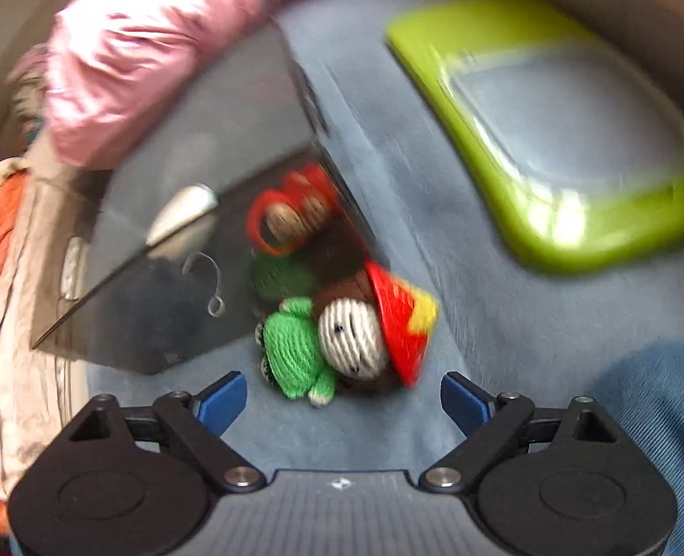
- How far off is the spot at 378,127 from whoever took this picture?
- 30.6 cm.
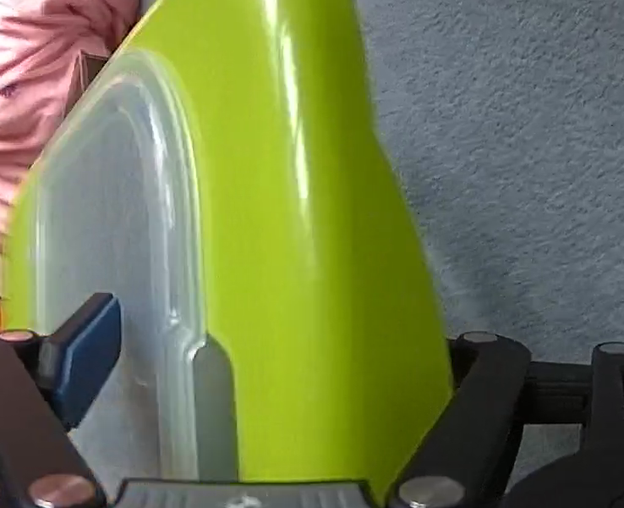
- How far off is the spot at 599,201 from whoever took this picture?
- 17.0 cm.
